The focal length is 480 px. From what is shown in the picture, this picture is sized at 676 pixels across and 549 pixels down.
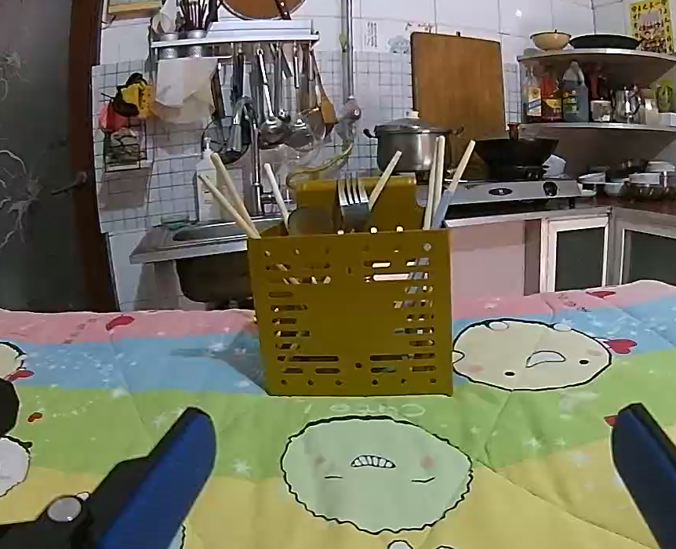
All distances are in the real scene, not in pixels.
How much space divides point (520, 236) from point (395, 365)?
4.050 feet

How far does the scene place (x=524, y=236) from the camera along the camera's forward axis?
146.6 centimetres

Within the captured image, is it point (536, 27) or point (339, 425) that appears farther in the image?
point (536, 27)

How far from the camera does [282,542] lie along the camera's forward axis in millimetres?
216

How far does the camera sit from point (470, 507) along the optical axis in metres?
0.23

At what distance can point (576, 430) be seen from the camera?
270 mm

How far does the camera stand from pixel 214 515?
0.24 m

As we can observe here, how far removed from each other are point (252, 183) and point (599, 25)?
1.88 metres

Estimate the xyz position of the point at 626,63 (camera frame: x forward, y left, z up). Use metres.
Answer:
(1.679, -1.218, 0.926)

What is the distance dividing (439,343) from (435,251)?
70 millimetres

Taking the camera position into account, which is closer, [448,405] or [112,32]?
[448,405]

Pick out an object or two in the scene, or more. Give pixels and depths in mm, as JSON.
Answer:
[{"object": "quilt-covered counter", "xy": [567, 536], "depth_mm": 189}, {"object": "yellow caddy", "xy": [355, 313], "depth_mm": 360}, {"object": "fork", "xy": [353, 203], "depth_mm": 410}]

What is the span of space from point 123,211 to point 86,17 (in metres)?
0.73

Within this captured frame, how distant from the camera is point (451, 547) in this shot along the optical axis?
0.20 m

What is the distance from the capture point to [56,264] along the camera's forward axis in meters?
1.58

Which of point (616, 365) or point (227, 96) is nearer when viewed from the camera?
point (616, 365)

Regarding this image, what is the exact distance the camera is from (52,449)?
0.968 feet

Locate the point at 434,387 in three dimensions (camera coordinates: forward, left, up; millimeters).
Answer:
(364, -73, -88)
